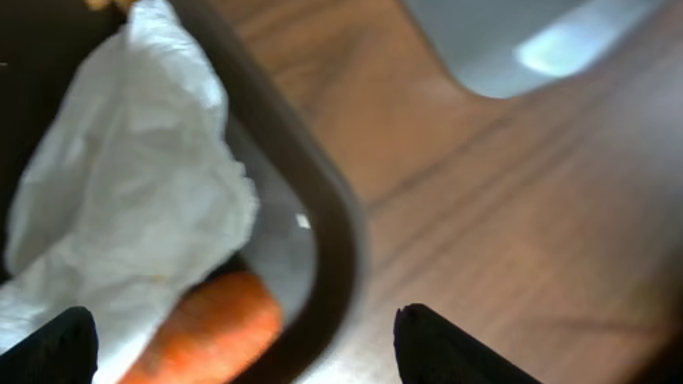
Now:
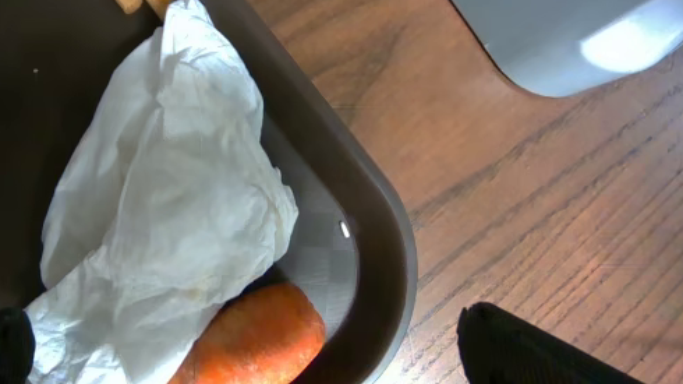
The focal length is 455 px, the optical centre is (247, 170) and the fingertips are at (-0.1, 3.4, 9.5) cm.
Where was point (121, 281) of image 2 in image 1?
[87, 268]
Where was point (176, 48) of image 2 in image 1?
[141, 45]
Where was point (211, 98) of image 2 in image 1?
[174, 93]
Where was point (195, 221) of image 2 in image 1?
[159, 211]
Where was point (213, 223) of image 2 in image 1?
[176, 213]
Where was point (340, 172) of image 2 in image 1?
[298, 166]
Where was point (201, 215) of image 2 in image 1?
[164, 205]
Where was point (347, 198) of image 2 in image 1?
[305, 191]
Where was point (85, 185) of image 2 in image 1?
[52, 176]
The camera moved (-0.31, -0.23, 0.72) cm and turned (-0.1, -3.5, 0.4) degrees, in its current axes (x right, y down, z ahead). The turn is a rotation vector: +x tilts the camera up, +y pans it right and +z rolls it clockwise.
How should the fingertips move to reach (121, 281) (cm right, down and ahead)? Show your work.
In image 1: (87, 268)
Lens distortion: small
With the camera's turn undone = (87, 268) rotated by (0.1, 3.5, -0.4) degrees = (118, 266)
Parallax in y = 266 - 281 = -15 px
Pixels from centre = 266 - 170 = 96 px
Depth = (focal length × move down - pixels from centre × move ahead) / parallax = (455 × (-0.23) - 96 × 0.72) / (-15) = (-104.65 - 69.12) / (-15) = -173.77 / (-15) = 11.6 cm
Right of the camera = (x - centre x) × depth / focal length = (121 - 247) × 11.6 / 455 = -3.2 cm
Down from the camera = (y - centre y) × depth / focal length = (281 - 170) × 11.6 / 455 = 2.8 cm
From the fingertips = (right, down, depth) - fingertips = (-3.2, 2.8, 11.6) - (-0.1, 3.4, 9.5) = (-3.1, -0.6, 2.1) cm
Would closing now pinch that exact spot? no
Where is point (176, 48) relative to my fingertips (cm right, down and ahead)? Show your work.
In image 1: (141, 45)
Lens distortion: small
With the camera's turn undone = (141, 45) rotated by (0.1, 3.5, -0.4) degrees = (169, 46)
Parallax in x = 169 - 176 = -7 px, too small to triangulate
Estimated depth ≈ 13.4 cm
Right of the camera = (x - centre x) × depth / focal length = (176 - 247) × 13.4 / 455 = -2.1 cm
Down from the camera = (y - centre y) × depth / focal length = (48 - 170) × 13.4 / 455 = -3.6 cm
From the fingertips = (right, down, depth) - fingertips = (-2.1, -3.6, 13.4) - (-0.1, 3.4, 9.5) = (-2.0, -7.0, 3.9) cm
Would closing now pinch that exact spot? no
